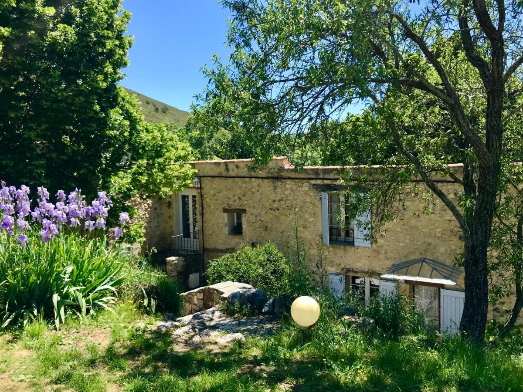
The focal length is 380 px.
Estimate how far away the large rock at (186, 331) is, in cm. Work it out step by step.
Edges: (172, 334), (197, 329)
Actual span ≈ 32.8 cm
Apparent span = √((197 - 172)² + (334 - 329)²) = 25 px
Depth = focal length · actual span / apparent span = 380 · 32.8 / 25 = 498.6 cm
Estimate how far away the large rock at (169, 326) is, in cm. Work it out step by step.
Edges: (156, 326), (179, 324)
Actual span ≈ 30.9 cm
Apparent span = √((179 - 156)² + (326 - 324)²) = 23 px
Depth = focal length · actual span / apparent span = 380 · 30.9 / 23 = 510.5 cm
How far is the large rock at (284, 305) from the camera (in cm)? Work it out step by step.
Edges: (281, 294), (281, 315)
Actual span ≈ 32.3 cm
Apparent span = 315 - 294 = 21 px
Depth = focal length · actual span / apparent span = 380 · 32.3 / 21 = 584.5 cm
